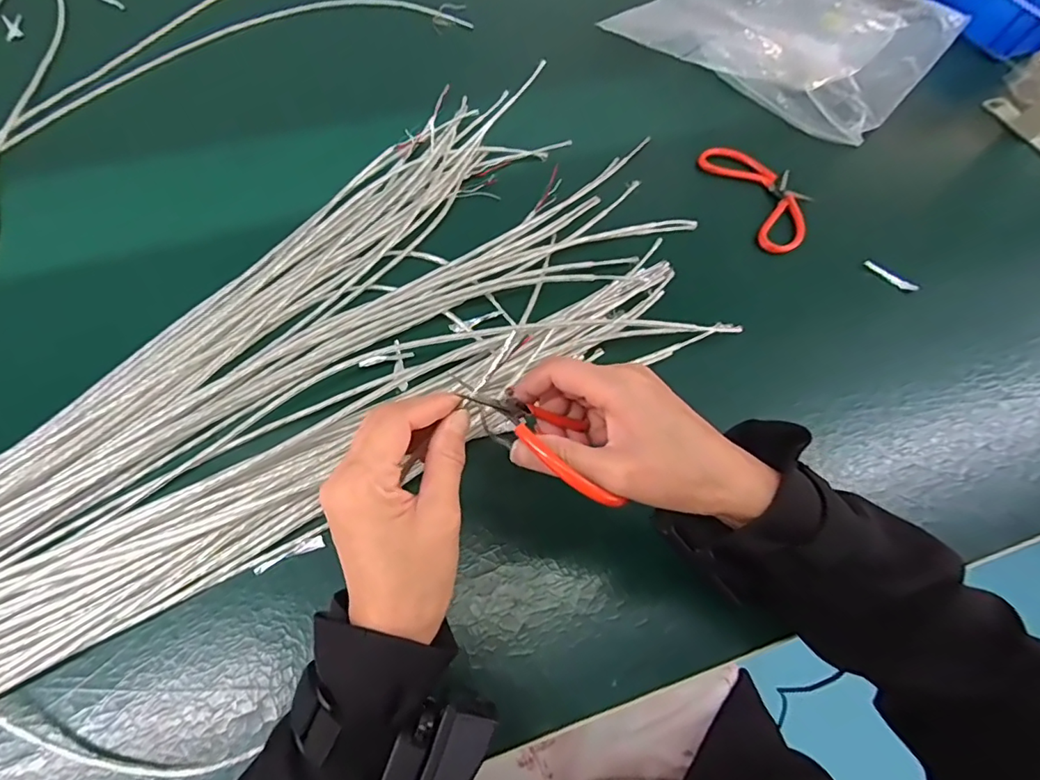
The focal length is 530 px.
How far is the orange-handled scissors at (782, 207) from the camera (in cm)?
53.0
